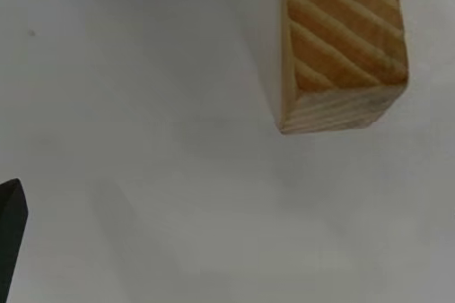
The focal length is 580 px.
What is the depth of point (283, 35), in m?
0.141
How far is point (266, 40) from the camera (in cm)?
14.3
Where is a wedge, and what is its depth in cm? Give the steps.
Location: (341, 36)
Opposite edges: (280, 35), (405, 35)
Size in the image = 405 − 280 = 125 px
Real size ≈ 2.7 cm
Depth = focal length × real size / size in the image = 580 × 2.7 / 125 = 12.5 cm
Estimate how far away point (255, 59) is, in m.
0.146
